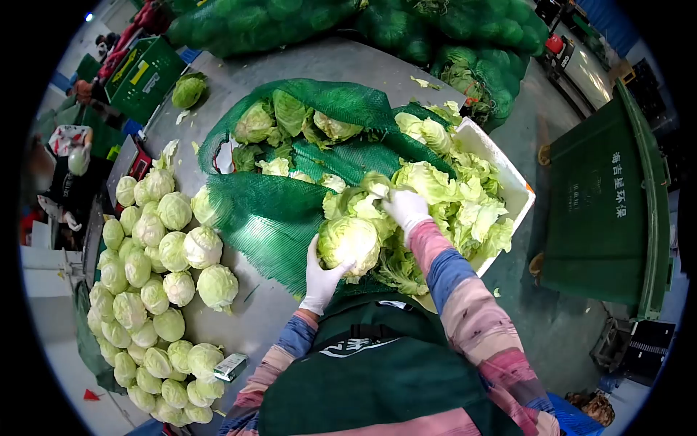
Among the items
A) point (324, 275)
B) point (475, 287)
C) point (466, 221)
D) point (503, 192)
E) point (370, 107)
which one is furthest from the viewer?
point (503, 192)

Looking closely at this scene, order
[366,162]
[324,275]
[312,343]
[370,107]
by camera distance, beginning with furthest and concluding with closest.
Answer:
[366,162] → [370,107] → [324,275] → [312,343]

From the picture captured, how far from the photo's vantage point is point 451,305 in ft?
1.056

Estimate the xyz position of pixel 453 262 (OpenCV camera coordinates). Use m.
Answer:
(0.164, 0.071, 0.354)

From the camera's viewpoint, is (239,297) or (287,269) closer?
(287,269)

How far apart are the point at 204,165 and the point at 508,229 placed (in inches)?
40.21

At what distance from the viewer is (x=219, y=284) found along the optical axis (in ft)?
1.579

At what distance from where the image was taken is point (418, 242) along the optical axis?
421 millimetres

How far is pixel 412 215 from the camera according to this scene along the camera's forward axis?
0.454 meters

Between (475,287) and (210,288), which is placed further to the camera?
(210,288)

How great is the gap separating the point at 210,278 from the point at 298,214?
0.979 ft

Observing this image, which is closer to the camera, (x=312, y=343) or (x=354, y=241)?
(x=312, y=343)

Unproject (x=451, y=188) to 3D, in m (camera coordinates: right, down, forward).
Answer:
(0.247, -0.088, 0.549)

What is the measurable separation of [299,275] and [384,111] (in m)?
0.445

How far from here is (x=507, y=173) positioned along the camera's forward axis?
748mm

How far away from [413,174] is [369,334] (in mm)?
419

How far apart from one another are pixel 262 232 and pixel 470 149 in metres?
0.857

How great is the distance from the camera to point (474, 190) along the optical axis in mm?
606

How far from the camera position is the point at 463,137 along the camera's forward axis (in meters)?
0.818

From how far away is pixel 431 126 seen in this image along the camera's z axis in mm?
557

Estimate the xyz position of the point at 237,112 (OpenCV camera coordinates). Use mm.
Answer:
(-342, -310, 512)

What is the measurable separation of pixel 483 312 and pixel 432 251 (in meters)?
0.149

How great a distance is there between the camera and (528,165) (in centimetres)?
141.0
